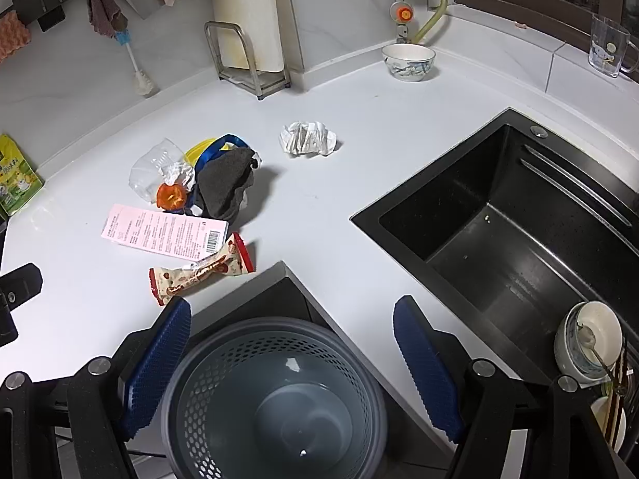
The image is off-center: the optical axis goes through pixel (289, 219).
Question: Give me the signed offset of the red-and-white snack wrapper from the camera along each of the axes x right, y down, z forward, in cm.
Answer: (-9.7, 4.8, 33.6)

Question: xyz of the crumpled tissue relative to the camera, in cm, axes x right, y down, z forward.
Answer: (2.3, -12.7, 46.1)

